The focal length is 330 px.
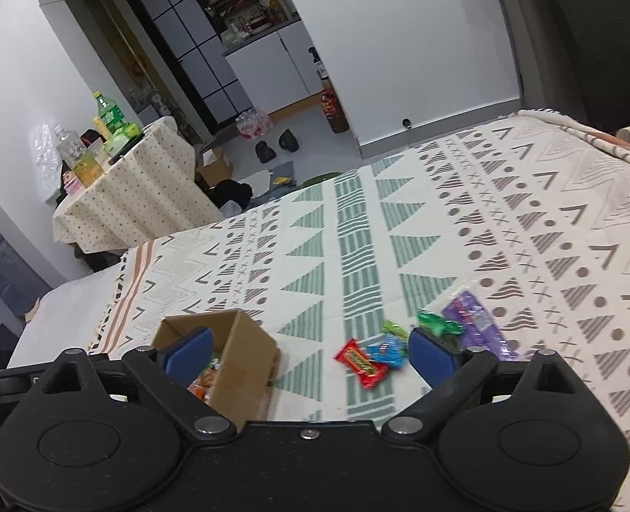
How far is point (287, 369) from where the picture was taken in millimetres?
405

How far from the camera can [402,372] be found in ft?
1.095

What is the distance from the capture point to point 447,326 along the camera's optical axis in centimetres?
31.6

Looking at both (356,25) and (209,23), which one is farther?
(209,23)

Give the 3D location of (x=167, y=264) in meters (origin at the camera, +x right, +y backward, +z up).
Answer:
(-0.367, -0.767, -0.022)

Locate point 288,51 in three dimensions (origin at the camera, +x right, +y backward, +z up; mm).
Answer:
(-203, -2267, 1636)

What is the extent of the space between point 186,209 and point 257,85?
1.911 meters

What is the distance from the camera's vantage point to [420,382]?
31.6 centimetres

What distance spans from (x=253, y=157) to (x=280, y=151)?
25.9cm

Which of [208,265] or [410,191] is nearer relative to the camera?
[410,191]

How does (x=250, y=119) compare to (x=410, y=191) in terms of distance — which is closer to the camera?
(x=410, y=191)

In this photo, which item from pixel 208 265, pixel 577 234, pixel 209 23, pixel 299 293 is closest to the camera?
pixel 577 234

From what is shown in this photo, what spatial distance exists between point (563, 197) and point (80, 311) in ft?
3.980

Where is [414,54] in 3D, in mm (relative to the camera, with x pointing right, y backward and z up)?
(457, -1248, 914)

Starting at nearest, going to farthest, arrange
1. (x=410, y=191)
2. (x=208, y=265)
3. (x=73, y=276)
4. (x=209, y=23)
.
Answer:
(x=410, y=191) → (x=208, y=265) → (x=73, y=276) → (x=209, y=23)

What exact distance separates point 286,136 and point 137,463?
216.1 centimetres

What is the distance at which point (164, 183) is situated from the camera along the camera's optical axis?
0.975m

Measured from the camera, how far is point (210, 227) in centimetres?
78.6

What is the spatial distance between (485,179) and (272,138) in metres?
2.150

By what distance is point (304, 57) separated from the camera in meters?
2.303

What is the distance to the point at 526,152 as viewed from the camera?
45.8cm

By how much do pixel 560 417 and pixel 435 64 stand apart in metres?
1.611

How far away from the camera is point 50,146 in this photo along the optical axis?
135.4 cm
